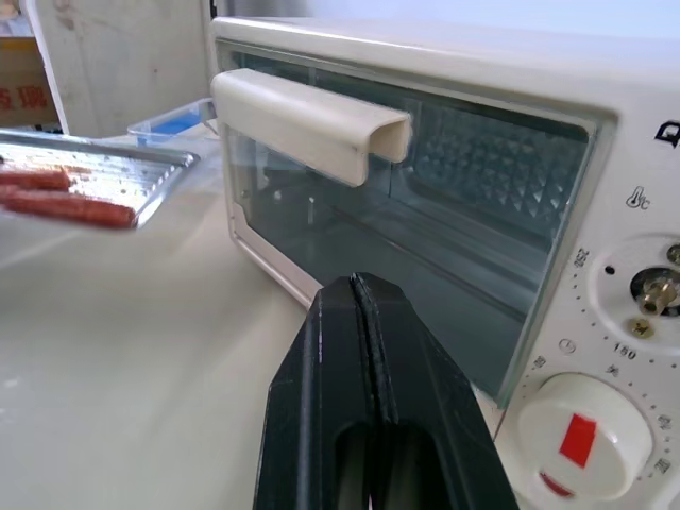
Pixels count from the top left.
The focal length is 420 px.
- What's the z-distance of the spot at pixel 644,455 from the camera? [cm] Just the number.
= 14.6
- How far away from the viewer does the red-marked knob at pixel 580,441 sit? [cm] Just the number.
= 15.2
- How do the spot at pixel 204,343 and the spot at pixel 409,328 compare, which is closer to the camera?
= spot at pixel 409,328
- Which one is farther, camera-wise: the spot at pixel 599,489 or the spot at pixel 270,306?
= spot at pixel 270,306
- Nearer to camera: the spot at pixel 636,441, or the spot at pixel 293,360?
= spot at pixel 293,360
